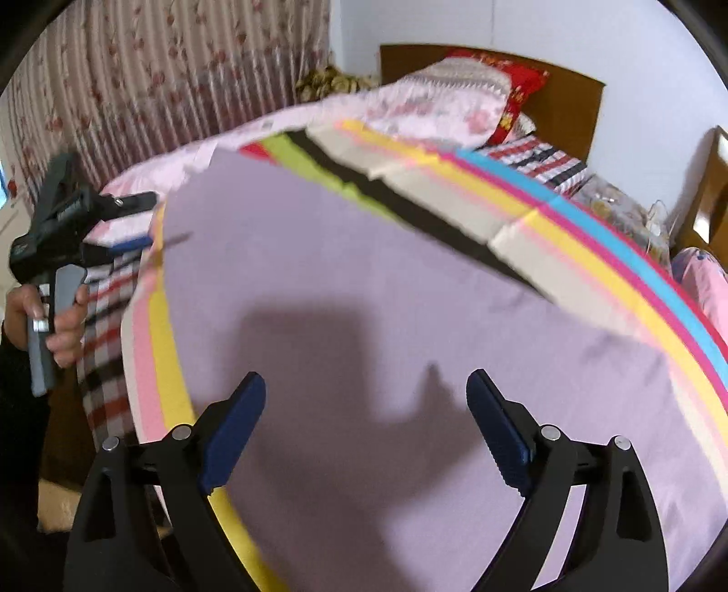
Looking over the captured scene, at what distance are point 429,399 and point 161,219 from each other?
1.504 feet

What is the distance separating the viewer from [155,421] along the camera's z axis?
5.61 inches

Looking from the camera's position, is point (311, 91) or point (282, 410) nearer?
point (282, 410)

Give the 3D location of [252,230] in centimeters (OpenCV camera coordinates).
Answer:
(-11.5, -7.3, 26.4)

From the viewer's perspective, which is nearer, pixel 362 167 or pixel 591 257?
pixel 591 257

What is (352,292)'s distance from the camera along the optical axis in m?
0.206

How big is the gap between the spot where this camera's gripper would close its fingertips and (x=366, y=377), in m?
0.035

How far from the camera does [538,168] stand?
0.820 meters

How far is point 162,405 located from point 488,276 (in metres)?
0.265

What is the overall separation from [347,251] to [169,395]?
0.599ft

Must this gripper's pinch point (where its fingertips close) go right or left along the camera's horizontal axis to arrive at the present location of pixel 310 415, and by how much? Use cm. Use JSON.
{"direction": "left", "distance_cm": 3.2}

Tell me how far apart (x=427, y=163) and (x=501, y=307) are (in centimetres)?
28.1

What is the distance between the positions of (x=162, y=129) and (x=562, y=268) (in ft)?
6.595

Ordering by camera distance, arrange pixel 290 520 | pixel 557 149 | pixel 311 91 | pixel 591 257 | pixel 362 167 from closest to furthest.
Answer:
pixel 290 520 → pixel 591 257 → pixel 362 167 → pixel 557 149 → pixel 311 91

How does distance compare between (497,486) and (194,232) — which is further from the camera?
(194,232)

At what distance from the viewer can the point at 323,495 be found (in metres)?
0.119

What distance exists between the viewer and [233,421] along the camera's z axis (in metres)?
0.080

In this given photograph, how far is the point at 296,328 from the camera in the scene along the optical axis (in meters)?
0.188

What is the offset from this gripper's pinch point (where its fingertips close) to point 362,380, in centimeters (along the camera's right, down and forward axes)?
(-0.2, 1.0, 3.3)

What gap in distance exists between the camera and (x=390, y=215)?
284mm

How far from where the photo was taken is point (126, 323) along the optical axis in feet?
0.676

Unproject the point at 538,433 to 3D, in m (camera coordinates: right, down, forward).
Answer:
(0.053, 0.040, 0.067)

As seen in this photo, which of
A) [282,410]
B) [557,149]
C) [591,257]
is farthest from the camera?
[557,149]

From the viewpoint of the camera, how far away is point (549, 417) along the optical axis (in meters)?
0.134

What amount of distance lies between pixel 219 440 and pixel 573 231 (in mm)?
384

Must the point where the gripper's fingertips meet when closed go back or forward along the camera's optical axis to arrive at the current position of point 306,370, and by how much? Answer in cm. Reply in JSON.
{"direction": "forward", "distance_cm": 3.9}

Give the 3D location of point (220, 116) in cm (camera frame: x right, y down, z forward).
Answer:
(-94.4, -121.2, 136.7)
